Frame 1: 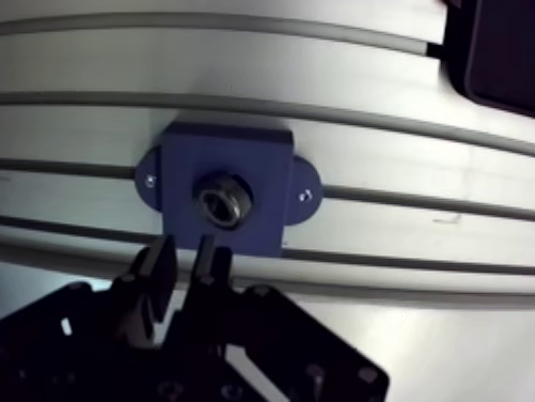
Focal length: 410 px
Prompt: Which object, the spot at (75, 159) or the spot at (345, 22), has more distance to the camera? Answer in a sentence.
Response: The more distant is the spot at (75, 159).

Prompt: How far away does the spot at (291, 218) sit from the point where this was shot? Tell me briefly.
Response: 25.8 cm from the camera.

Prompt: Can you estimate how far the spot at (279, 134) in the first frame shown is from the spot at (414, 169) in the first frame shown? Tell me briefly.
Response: About 9.1 cm, straight-line.

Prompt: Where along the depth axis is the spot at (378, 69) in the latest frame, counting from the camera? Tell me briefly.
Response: 22.7 cm from the camera.

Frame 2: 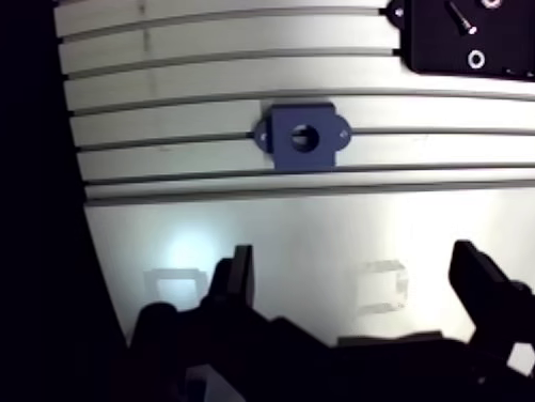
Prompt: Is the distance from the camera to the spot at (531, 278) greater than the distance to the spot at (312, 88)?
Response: yep

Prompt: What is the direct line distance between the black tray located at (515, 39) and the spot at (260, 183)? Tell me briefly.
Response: About 39.3 cm apart.

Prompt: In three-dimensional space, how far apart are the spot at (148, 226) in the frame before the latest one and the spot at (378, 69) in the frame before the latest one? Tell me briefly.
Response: ~18.2 cm

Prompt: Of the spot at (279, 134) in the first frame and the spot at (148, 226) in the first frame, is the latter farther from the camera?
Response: yep

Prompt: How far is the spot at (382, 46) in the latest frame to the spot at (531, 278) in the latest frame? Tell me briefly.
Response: approx 46.0 cm

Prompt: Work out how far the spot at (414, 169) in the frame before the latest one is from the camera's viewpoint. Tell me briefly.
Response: Estimated at 25.3 cm.

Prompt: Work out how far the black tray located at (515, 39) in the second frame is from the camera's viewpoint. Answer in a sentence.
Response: It's 43.2 cm away.

